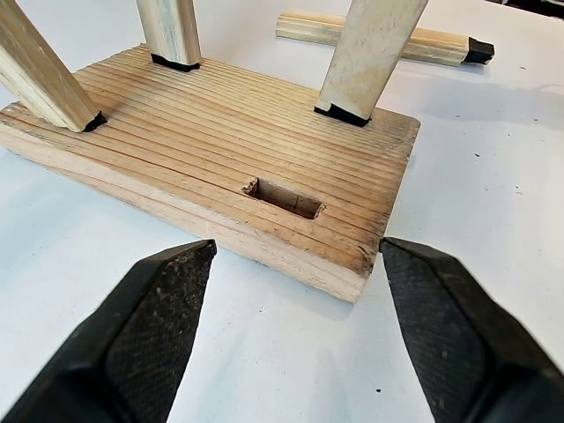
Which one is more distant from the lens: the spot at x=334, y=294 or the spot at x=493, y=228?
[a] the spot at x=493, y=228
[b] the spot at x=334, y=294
a
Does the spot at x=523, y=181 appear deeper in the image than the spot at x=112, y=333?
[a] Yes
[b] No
a
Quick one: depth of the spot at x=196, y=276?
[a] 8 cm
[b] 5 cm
a
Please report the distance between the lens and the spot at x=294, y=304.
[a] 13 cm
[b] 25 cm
a
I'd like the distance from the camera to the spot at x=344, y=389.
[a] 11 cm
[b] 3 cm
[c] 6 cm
a
